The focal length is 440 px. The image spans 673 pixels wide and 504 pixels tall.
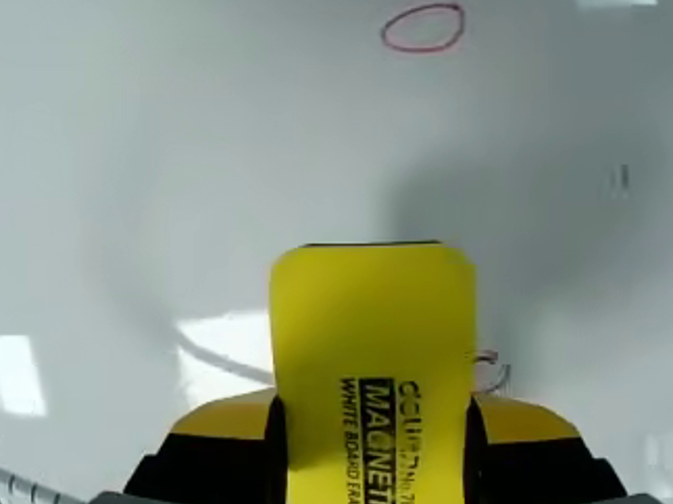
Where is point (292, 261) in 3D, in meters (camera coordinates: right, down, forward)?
(-0.010, 0.002, 0.098)

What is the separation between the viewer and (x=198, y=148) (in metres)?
0.192

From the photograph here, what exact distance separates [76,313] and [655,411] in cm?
30.4

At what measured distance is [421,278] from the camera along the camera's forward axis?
0.307ft

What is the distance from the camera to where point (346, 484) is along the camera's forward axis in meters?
0.095

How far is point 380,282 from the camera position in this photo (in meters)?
0.095

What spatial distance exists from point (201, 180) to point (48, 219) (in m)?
0.102

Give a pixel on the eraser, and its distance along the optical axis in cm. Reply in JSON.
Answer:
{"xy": [369, 409], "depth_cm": 9.5}

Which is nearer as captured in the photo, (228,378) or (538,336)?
(538,336)

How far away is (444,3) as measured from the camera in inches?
6.78

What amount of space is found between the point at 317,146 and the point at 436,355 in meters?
0.117

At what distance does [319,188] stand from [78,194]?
0.132 meters

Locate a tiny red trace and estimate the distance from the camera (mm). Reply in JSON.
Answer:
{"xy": [488, 369], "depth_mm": 179}

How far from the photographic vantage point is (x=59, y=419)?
0.214 metres

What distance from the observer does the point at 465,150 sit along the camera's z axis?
17.5cm

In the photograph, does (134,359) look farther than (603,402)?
Yes

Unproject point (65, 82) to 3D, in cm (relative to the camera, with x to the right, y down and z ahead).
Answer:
(-15.8, -9.1, 20.3)

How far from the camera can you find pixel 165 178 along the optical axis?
195 mm

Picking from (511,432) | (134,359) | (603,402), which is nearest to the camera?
(511,432)
